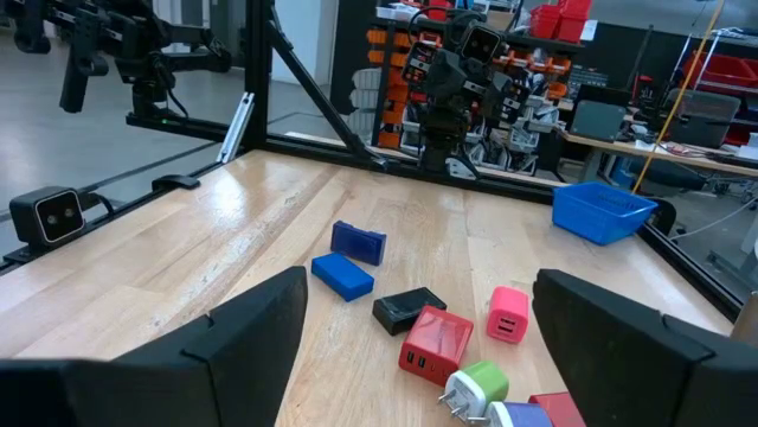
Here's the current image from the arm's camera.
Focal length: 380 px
up/down move to align with the red plug adapter seen at <438, 337> (tool frame)	Down: 0.138 metres.
lateral move to align with the red block seen at <557, 402>	Right: 0.109 metres.
the blue block seen at <333, 267> distance (gripper tips)	0.289 metres.
lateral correction for the red plug adapter seen at <438, 337>	Right.
fingers to the red block seen at <557, 402> forward along the approach axis	0.102 metres.
